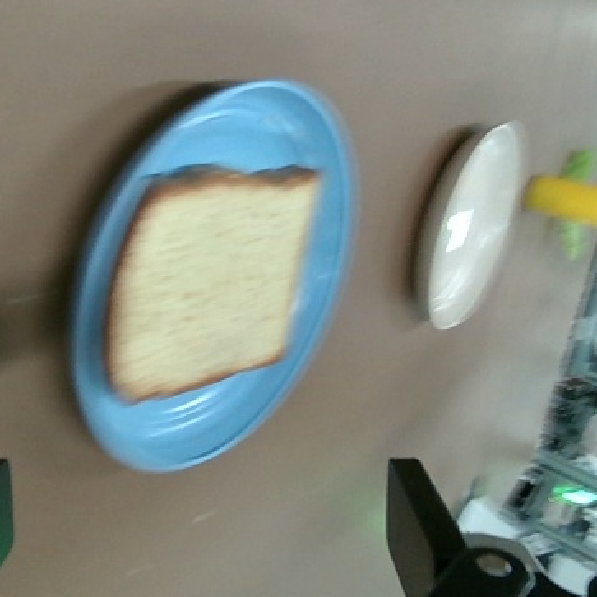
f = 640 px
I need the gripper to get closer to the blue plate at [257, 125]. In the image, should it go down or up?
up

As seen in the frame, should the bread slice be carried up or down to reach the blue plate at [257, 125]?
up

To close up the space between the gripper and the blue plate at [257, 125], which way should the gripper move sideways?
right

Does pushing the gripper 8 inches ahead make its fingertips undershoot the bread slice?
no

